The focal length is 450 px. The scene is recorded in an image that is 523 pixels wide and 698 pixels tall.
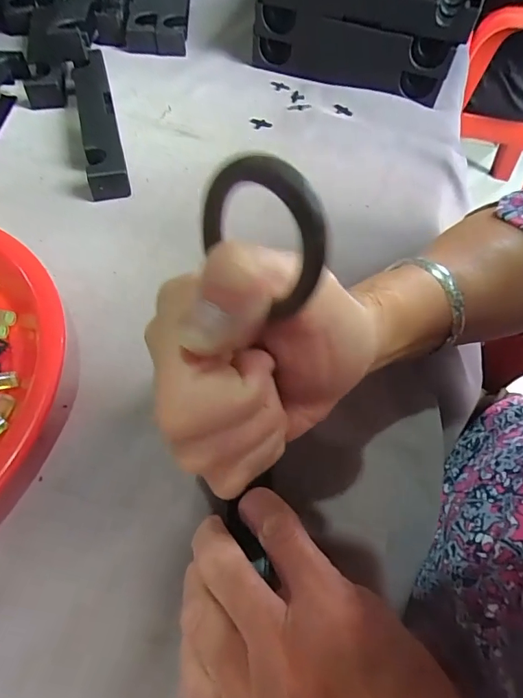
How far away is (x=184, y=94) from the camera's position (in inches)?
17.60

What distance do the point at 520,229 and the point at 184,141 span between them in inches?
11.54

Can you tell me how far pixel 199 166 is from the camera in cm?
38.7

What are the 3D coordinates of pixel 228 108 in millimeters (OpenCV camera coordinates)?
(-32, -235, 440)

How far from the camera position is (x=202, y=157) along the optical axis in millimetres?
395

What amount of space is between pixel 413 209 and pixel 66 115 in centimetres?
32.6

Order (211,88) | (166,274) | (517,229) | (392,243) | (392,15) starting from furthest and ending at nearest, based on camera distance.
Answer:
(211,88)
(392,15)
(392,243)
(166,274)
(517,229)

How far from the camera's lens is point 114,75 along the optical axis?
0.45m

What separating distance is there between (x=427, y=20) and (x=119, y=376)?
409 mm

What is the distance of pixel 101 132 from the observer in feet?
1.24

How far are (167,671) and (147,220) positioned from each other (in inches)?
11.47

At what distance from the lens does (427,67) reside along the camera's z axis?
0.43 metres

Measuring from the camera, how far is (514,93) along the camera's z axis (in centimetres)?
78.8

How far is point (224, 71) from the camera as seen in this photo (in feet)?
1.55

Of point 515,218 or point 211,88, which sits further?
point 211,88

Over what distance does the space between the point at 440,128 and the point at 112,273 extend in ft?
1.12

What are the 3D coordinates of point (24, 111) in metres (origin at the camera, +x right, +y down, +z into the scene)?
(-0.219, -0.219, 0.415)

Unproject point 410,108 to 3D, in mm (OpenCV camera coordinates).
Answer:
(148, -239, 447)

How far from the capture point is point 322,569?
177 millimetres

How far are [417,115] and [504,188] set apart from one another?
3.258ft

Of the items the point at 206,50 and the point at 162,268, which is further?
the point at 206,50

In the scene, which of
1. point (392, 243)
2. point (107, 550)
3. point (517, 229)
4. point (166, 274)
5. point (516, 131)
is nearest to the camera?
point (107, 550)
